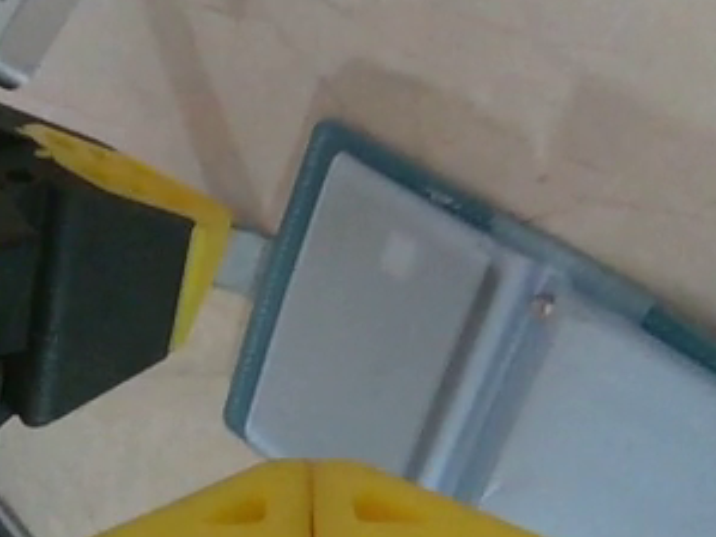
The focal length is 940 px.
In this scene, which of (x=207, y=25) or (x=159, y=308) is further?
(x=207, y=25)

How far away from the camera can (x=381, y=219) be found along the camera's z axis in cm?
24.4

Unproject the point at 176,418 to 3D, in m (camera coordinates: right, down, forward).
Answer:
(-0.061, 0.049, 0.317)

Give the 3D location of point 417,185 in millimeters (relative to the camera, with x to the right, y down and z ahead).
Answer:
(15, -21, 240)

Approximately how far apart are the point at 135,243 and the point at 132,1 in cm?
12.1

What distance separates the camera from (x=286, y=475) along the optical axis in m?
0.088

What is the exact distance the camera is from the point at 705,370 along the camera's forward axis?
0.658 feet

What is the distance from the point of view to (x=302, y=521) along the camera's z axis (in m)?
0.078

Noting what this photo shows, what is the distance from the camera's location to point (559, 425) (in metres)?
0.222

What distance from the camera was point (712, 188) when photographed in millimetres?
201

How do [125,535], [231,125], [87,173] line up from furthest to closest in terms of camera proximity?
[231,125], [87,173], [125,535]

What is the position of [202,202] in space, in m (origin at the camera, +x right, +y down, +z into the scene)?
(-0.040, -0.017, 0.242)

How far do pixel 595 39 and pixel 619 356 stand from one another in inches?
2.73

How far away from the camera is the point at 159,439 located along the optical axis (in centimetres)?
32.4

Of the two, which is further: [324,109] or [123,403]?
[123,403]

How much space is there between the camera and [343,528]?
78 millimetres

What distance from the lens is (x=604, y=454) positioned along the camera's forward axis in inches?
8.48

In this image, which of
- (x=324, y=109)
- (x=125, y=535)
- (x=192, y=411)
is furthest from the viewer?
(x=192, y=411)

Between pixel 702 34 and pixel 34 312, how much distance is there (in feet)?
0.501

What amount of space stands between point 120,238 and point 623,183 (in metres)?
0.111

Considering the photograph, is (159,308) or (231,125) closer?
(159,308)

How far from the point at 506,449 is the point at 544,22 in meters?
0.100
